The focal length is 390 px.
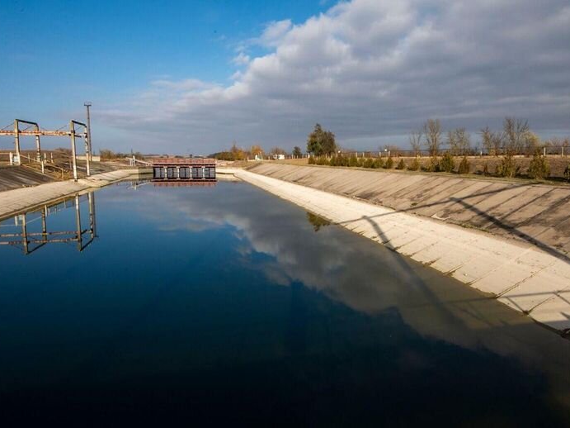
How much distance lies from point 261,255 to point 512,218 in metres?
10.9

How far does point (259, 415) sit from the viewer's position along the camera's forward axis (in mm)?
6141

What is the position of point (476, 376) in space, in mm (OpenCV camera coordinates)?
(3526, 2983, 7090)

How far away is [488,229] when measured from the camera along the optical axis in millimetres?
16296

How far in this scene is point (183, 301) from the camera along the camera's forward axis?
11064mm

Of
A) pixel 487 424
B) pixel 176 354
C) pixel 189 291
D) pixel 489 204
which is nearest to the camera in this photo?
pixel 487 424

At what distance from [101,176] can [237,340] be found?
198ft

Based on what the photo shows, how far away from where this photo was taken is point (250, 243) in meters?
19.0

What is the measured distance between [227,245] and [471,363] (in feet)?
42.0

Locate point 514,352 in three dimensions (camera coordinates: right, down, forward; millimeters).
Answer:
(4729, 2847, 7900)

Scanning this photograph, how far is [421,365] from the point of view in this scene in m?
7.53

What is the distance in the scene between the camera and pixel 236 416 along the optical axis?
611cm

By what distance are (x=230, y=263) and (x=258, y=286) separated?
121 inches

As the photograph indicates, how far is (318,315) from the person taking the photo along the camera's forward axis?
395 inches

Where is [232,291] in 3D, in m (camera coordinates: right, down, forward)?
(-1.57, 2.32, 11.98)

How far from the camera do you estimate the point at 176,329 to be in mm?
9241

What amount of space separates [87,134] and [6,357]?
5293cm

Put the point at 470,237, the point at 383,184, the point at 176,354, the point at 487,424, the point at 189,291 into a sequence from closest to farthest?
the point at 487,424, the point at 176,354, the point at 189,291, the point at 470,237, the point at 383,184

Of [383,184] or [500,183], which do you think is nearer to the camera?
[500,183]

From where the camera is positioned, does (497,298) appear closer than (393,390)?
No

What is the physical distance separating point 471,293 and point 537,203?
8294 millimetres

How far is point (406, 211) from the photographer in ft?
75.6

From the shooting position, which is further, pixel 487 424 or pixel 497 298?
pixel 497 298
